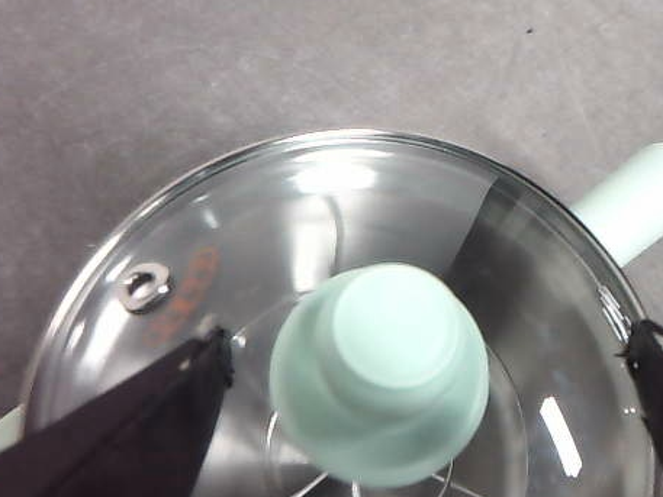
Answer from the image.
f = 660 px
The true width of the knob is 5 cm.
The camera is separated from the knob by 13 cm.
